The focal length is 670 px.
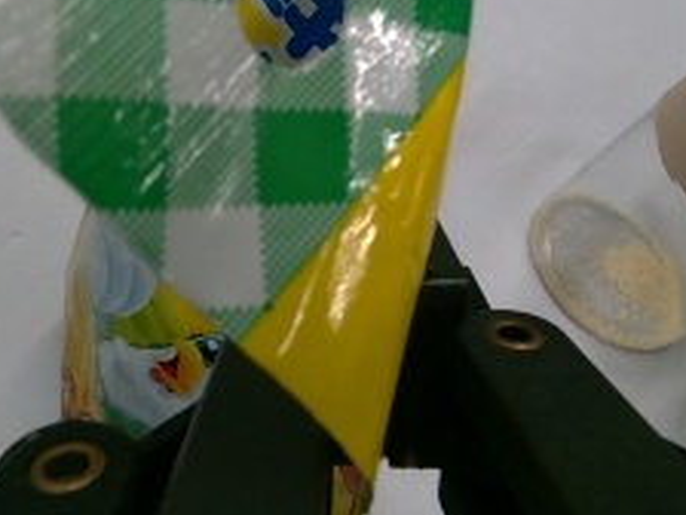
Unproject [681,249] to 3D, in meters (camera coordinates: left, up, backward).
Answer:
(-0.116, 0.003, -0.239)

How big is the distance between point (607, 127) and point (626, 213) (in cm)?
12.4

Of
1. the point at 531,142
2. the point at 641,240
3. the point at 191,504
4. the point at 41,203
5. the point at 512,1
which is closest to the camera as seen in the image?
the point at 191,504

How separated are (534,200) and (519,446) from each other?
0.865 feet

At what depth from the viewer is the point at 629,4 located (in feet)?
1.411

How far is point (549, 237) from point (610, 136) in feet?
0.326

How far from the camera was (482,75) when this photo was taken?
1.124 ft

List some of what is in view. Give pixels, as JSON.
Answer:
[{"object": "pouch", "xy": [283, 114]}]

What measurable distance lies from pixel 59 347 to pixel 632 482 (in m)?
0.180

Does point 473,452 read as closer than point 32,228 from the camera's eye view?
Yes

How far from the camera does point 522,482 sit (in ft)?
0.206

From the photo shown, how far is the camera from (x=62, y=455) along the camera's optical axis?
0.059 meters

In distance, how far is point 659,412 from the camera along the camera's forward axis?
0.924 feet

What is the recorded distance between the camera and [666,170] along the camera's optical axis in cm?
23.3

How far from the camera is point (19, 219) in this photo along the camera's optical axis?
8.43 inches

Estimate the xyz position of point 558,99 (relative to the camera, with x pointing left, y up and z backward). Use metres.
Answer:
(-0.113, 0.084, -0.357)

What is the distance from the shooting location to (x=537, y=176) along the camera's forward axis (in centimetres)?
32.2

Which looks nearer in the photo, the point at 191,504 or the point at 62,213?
the point at 191,504
